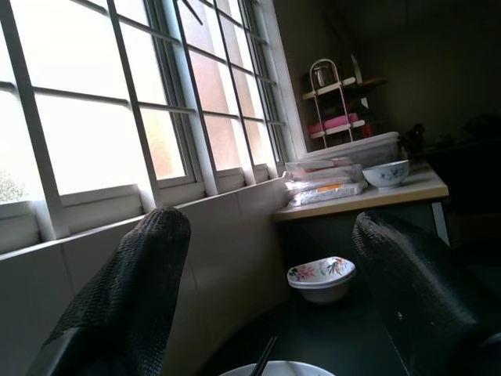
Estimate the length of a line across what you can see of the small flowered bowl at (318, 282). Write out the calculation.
True size ~ 12.8 cm
Endpoints: (295, 289), (356, 272)
Size in pixels = sqrt((356 - 295)**2 + (289 - 272)**2) = 63 px
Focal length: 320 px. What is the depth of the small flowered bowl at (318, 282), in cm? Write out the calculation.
Distance from the camera = focal length * true size / size in pixels = 320 * 12.8 / 63 = 65.0 cm
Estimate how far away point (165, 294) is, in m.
0.080
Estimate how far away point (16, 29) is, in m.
0.418
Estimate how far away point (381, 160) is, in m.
1.002
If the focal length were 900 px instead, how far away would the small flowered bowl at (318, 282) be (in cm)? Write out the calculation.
Distance from the camera = focal length * true size / size in pixels = 900 * 12.8 / 63 = 182.9 cm
